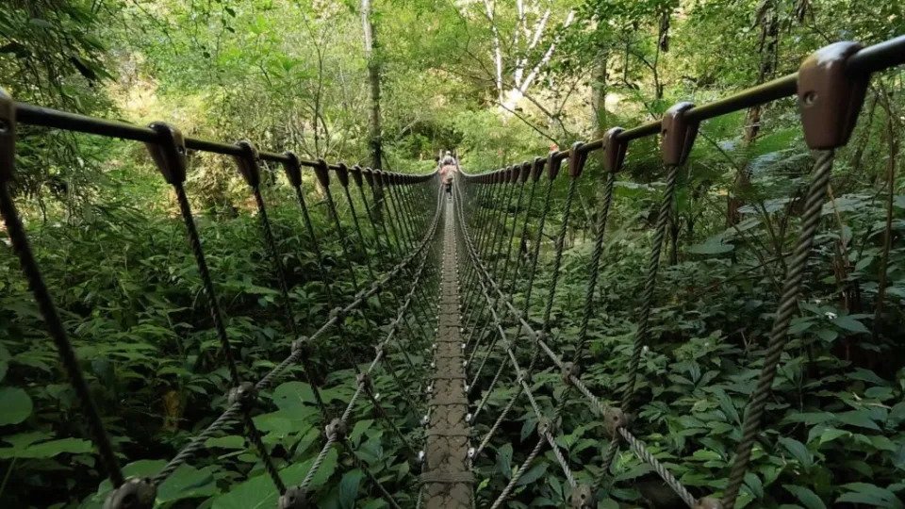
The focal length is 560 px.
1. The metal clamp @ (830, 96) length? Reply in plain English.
105 mm.
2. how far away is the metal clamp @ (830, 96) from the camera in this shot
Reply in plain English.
546 mm, roughly.
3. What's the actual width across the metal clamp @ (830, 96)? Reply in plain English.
My estimate is 65 mm.
